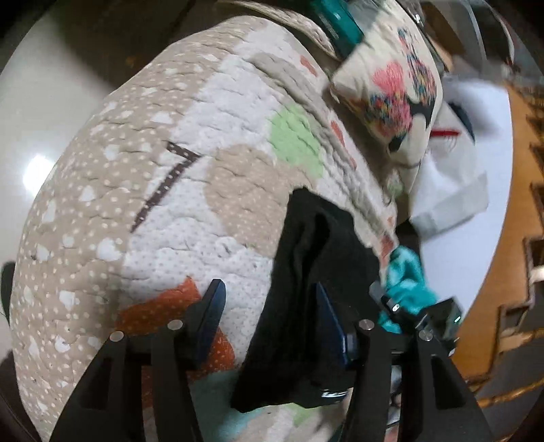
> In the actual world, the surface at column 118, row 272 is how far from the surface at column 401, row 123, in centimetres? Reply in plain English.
Going straight from the surface at column 118, row 272 to the surface at column 401, row 123 covers 44.4 cm.
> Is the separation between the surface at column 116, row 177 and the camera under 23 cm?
Yes
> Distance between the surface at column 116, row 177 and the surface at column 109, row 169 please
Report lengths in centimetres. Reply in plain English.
The surface at column 109, row 169 lies at a distance from the surface at column 116, row 177 of about 0.8 cm.
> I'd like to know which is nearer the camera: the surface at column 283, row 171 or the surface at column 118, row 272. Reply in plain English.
Between the surface at column 283, row 171 and the surface at column 118, row 272, the one more in the foreground is the surface at column 118, row 272.
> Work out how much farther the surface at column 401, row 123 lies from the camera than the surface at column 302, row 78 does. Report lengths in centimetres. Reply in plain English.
Subtracting the depth of the surface at column 302, row 78 from that of the surface at column 401, row 123 gives 6.9 cm.
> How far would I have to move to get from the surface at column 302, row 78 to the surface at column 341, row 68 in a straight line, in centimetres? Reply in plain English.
The direct distance between the surface at column 302, row 78 and the surface at column 341, row 68 works out to 7.7 cm.
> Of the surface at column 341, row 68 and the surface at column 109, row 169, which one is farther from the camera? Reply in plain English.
Of the surface at column 109, row 169 and the surface at column 341, row 68, the more remote from the camera is the surface at column 341, row 68.
